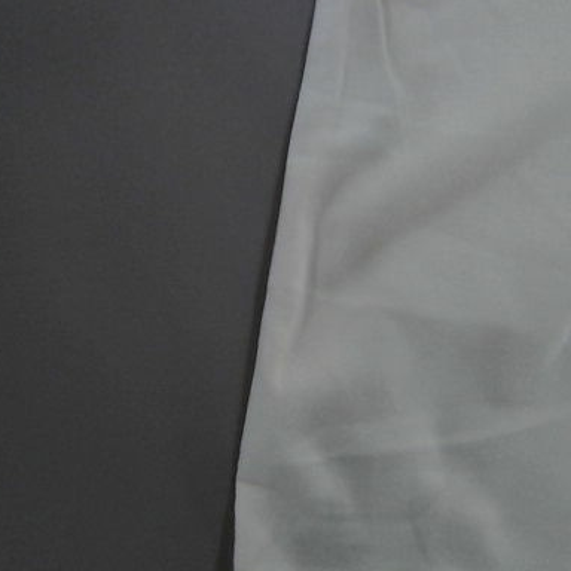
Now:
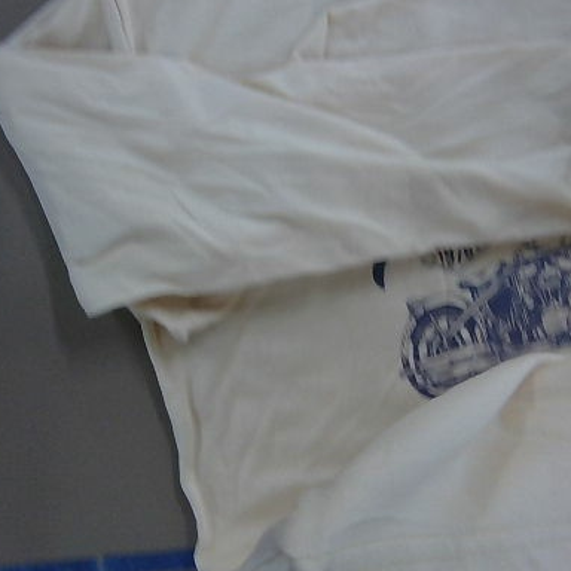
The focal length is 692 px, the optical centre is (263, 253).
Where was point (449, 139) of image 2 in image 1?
out of view
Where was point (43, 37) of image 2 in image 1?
out of view
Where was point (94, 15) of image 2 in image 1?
out of view
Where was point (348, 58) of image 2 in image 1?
out of view
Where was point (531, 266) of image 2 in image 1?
out of view
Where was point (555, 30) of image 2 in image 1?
out of view
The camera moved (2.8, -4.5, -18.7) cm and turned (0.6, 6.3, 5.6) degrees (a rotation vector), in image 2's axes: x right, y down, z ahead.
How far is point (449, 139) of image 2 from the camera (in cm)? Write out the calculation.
In image 1: out of view, so can't triangulate
Depth by eye ≈ 37.3 cm
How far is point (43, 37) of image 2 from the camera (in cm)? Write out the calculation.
In image 1: out of view, so can't triangulate
Depth by eye ≈ 35.4 cm
